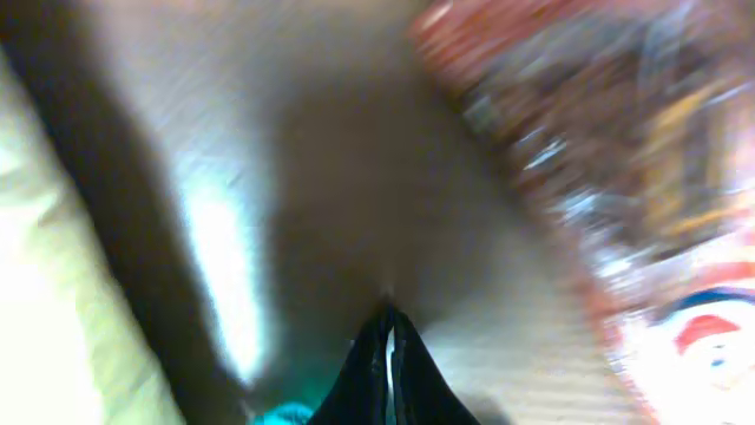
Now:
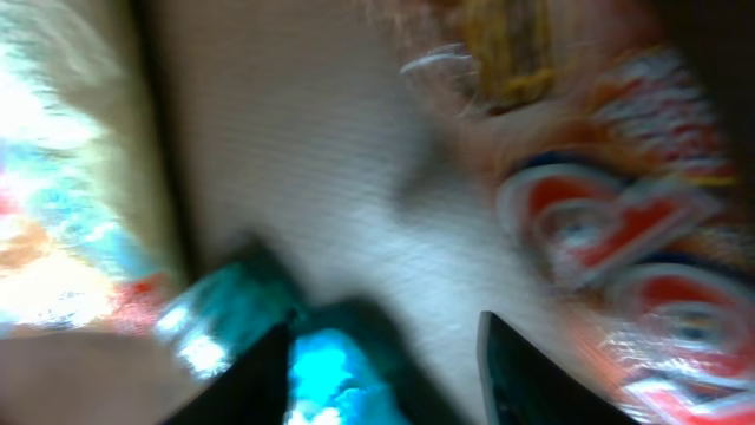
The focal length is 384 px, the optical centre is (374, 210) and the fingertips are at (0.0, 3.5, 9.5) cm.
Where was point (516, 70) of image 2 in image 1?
[688, 212]
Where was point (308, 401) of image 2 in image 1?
out of view
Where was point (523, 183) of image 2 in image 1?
[673, 323]
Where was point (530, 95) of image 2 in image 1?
[698, 235]
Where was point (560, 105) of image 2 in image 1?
[729, 245]
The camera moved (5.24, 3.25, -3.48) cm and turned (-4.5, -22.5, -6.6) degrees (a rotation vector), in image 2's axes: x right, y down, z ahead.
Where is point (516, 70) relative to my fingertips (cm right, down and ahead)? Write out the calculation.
Same point in image 1: (688, 212)
Lens distortion: small
Without the rotation = (688, 212) rotated by (4.5, 22.5, 6.6) degrees = (1085, 244)
Shift in x = 1085 - 516 = 569 px
Pixels from centre = 1085 - 374 = 711 px
Depth = (focal length · move right - pixels from centre · move ahead) / shift = (384 · 5.24 - 711 · (-3.48)) / 569 = (2012.16 - (-2474.28)) / 569 = 4486.44 / 569 = 7.9 cm
Right of the camera = (x - centre x) · depth / focal length = (516 - 374) · 7.9 / 384 = 2.9 cm
Down from the camera = (y - centre y) · depth / focal length = (70 - 210) · 7.9 / 384 = -2.9 cm
From the fingertips = (right, down, depth) - fingertips = (2.9, -2.9, 7.9) - (0.0, 3.5, 9.5) = (2.9, -6.4, -1.6) cm
If I closed now, would that point be between the fingertips? no
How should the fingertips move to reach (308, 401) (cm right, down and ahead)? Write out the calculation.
Same point in image 1: out of view, so can't triangulate
Depth by eye ≈ 13.4 cm
Right of the camera = (x - centre x) · depth / focal length = (308 - 374) · 13.4 / 384 = -2.3 cm
Down from the camera = (y - centre y) · depth / focal length = (401 - 210) · 13.4 / 384 = 6.7 cm
From the fingertips = (right, down, depth) - fingertips = (-2.3, 6.7, 13.4) - (0.0, 3.5, 9.5) = (-2.3, 3.2, 3.9) cm
If I closed now, would that point be between the fingertips? no
